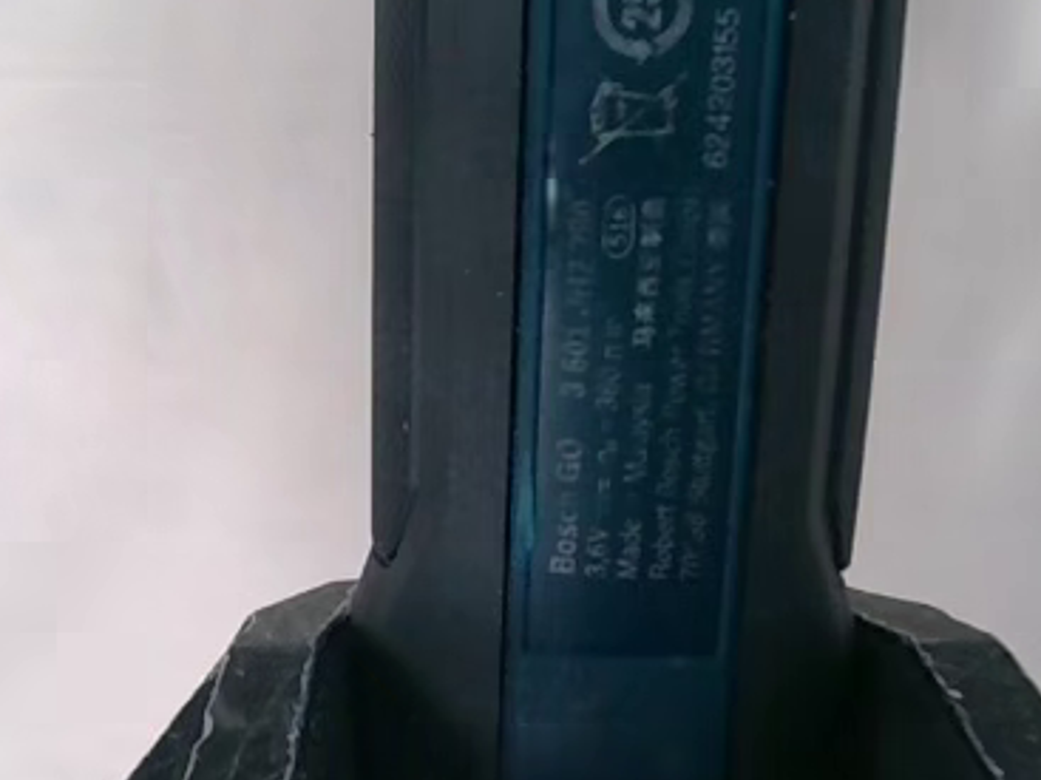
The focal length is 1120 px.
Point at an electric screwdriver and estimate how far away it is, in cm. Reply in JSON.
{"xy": [639, 12], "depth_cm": 6.2}
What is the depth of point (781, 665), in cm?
7.4
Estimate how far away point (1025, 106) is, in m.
0.118
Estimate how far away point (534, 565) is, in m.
0.070
